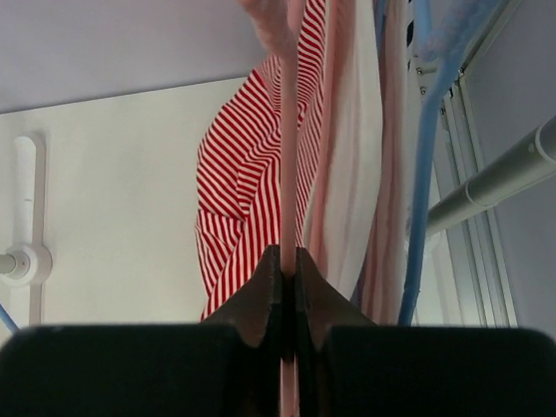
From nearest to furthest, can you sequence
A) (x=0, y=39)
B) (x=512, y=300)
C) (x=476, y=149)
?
(x=0, y=39)
(x=512, y=300)
(x=476, y=149)

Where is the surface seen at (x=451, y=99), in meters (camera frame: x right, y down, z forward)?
(0.240, -0.151, 0.527)

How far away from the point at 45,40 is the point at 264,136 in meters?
0.27

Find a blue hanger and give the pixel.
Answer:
[424,159]

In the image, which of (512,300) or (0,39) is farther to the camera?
(512,300)

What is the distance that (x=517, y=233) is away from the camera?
0.46 meters

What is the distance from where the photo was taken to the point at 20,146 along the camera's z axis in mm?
562

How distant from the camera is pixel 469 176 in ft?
1.69

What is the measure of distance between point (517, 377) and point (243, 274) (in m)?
0.46

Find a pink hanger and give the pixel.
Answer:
(260, 0)

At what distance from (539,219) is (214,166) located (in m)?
0.39

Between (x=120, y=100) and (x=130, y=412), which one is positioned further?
(x=120, y=100)

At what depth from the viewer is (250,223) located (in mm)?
477

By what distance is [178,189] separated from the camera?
21.39 inches

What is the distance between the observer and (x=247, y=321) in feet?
0.26

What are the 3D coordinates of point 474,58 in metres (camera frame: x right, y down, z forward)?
(0.254, -0.194, 0.488)

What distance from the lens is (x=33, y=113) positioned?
0.59 metres

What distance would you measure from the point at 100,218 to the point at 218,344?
0.57 m

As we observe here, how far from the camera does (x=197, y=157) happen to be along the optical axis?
54.9 centimetres
